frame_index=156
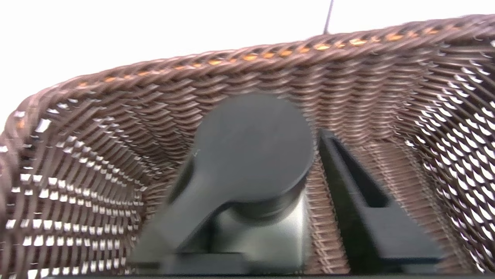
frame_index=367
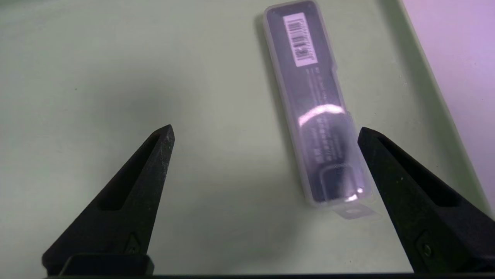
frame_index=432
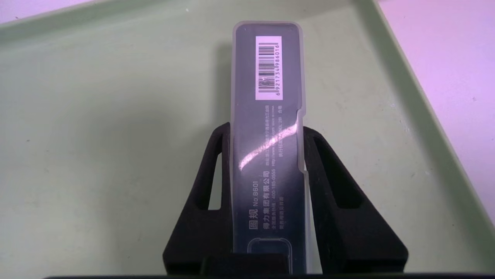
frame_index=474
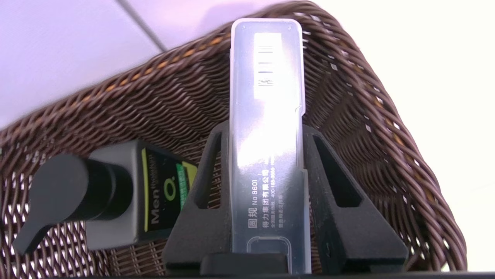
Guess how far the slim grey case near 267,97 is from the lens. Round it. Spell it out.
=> fifteen centimetres
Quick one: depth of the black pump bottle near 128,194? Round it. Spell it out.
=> fourteen centimetres
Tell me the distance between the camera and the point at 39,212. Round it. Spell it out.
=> eleven centimetres
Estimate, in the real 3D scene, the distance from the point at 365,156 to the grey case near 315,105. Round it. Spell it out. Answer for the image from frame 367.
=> four centimetres
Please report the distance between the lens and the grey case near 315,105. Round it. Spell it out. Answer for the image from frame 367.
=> fifteen centimetres
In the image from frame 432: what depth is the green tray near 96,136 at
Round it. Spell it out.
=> fifteen centimetres
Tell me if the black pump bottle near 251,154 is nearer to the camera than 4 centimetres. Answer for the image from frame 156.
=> no
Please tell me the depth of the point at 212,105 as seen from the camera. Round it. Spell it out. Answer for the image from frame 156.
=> seventeen centimetres
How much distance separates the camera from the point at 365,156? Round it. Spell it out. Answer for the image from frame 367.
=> twelve centimetres
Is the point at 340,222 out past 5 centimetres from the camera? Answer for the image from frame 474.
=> yes
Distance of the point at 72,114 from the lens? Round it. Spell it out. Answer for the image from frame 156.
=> fifteen centimetres
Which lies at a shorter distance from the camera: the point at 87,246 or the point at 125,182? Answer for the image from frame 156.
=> the point at 87,246
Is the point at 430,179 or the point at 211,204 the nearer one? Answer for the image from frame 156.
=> the point at 211,204
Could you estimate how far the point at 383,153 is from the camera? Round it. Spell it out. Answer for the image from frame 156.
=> twenty-two centimetres
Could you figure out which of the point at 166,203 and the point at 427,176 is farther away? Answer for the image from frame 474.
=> the point at 166,203
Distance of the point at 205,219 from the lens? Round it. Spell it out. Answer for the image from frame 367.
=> fifteen centimetres
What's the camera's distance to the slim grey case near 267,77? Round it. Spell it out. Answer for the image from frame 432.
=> eleven centimetres
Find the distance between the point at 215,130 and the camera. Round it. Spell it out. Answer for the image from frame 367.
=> sixteen centimetres
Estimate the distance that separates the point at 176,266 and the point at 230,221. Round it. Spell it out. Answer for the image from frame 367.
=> four centimetres
